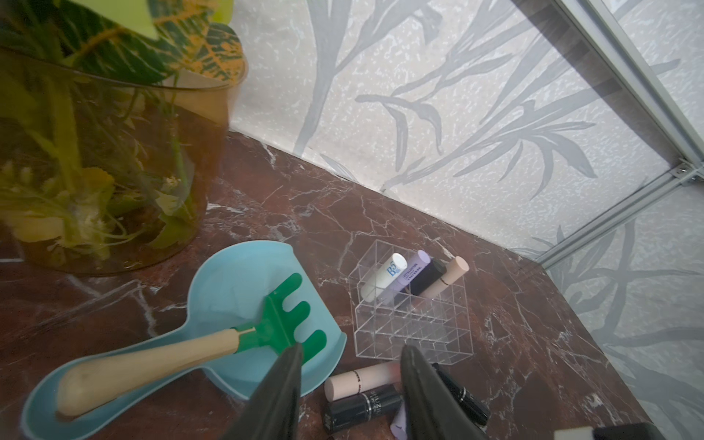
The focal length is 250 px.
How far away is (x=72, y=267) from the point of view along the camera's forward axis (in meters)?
0.187

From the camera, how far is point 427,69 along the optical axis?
417mm

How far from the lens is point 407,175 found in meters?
0.550

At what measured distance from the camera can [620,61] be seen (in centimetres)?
39.9

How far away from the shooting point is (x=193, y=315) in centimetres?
19.2

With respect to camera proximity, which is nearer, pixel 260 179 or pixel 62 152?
pixel 62 152

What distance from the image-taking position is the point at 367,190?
0.499m

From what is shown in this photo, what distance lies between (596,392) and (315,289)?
1.859ft

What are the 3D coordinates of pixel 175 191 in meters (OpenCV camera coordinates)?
(-0.144, -0.021, 0.203)

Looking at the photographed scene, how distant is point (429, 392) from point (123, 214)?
237 mm

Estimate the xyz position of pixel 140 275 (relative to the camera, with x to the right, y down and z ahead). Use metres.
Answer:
(-0.181, 0.045, 0.212)

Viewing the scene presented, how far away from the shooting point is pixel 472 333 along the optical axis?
0.386 metres

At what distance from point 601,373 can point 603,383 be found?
0.029 m

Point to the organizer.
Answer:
(411, 323)

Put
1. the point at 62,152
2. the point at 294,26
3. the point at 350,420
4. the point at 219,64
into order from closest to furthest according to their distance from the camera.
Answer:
the point at 219,64 < the point at 62,152 < the point at 350,420 < the point at 294,26

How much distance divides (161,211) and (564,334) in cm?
74.6

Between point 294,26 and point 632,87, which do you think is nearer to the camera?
point 294,26

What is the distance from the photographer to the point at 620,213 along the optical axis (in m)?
0.651
